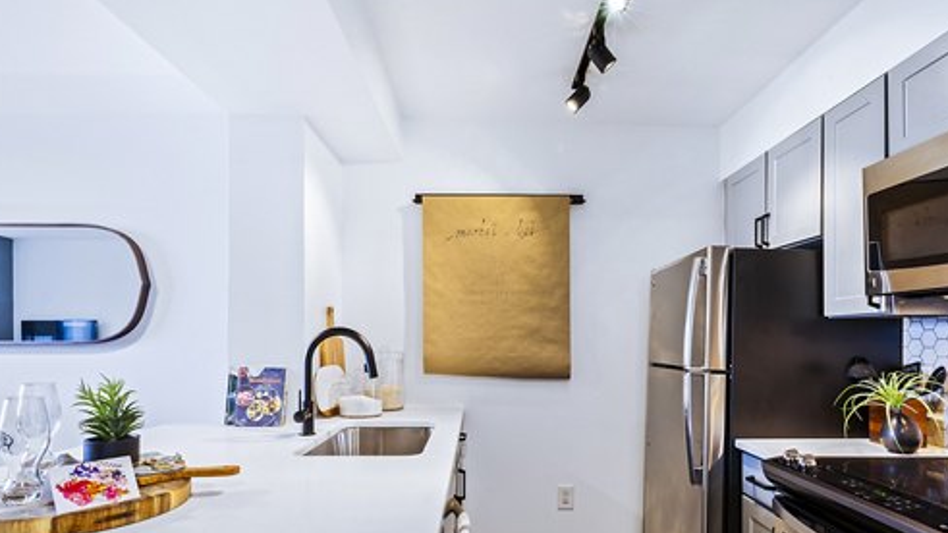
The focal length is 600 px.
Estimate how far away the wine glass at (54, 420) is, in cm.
115.4
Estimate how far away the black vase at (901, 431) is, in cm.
187.9
